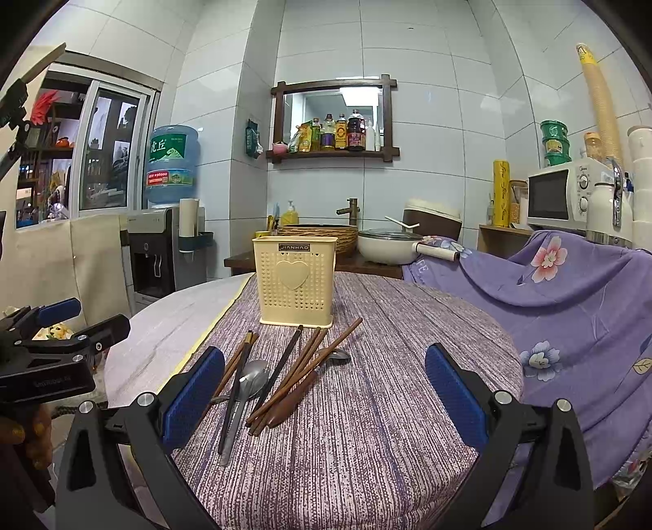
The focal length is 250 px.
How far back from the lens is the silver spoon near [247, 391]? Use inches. 9.9 in
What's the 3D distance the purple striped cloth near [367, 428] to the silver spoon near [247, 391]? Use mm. 137 mm
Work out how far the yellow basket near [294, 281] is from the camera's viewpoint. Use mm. 421 mm
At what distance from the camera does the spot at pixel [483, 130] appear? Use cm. 109.4 cm
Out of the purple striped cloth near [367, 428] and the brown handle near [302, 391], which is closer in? The purple striped cloth
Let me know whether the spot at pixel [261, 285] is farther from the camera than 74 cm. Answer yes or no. No
